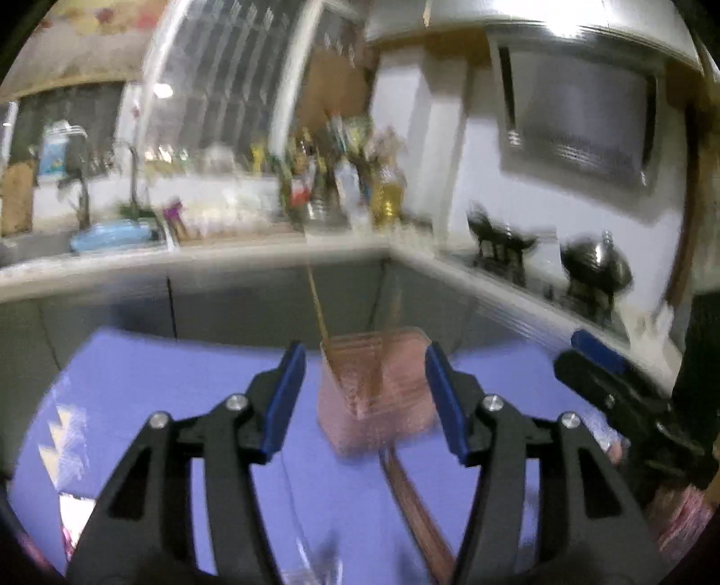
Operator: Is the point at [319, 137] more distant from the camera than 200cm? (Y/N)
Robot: N
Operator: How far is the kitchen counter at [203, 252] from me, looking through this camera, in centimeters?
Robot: 58.1cm
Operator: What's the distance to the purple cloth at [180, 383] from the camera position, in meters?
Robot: 0.342m
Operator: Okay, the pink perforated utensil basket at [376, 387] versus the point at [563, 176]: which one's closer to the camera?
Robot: the pink perforated utensil basket at [376, 387]
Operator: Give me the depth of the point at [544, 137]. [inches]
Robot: 33.0in
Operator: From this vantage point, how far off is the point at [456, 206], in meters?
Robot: 1.343m
